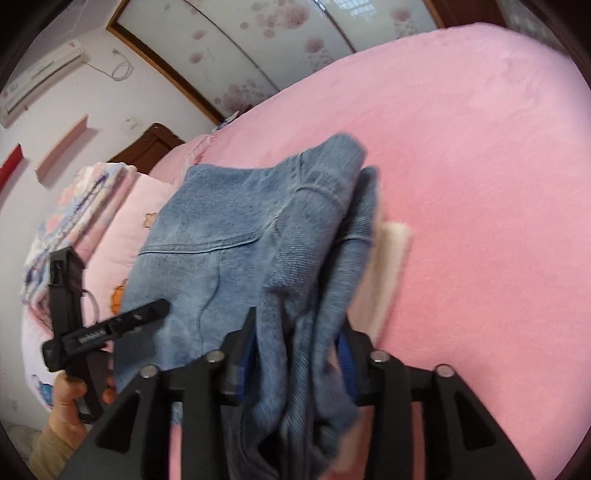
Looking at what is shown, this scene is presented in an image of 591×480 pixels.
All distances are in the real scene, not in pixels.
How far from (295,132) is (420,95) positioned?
0.286 m

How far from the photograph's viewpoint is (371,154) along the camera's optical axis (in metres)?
0.256

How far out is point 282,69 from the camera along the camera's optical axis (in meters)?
1.337

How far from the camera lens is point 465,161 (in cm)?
16.5

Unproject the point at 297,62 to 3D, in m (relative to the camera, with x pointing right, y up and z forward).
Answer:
(0.016, 1.453, 1.263)

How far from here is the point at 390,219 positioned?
0.630 ft

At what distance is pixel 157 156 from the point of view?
122.1 cm

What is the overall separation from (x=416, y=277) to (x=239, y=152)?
2.203 ft

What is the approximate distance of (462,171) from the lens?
164mm

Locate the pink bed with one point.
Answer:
[480,148]

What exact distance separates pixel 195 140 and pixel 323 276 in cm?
136.3

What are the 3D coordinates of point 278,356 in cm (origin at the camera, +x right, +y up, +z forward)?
(-0.7, -4.1, 8.5)

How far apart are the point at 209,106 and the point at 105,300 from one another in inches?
78.65

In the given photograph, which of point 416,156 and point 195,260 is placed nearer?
point 195,260

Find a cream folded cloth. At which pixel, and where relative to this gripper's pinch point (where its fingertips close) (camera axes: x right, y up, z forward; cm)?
(388, 266), offset (6.8, 2.7, 3.1)

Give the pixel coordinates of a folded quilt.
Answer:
(74, 207)

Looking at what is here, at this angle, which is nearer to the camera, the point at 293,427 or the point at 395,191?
the point at 293,427

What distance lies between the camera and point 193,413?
0.150 feet

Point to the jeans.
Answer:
[229, 229]

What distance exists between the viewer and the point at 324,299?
0.330ft
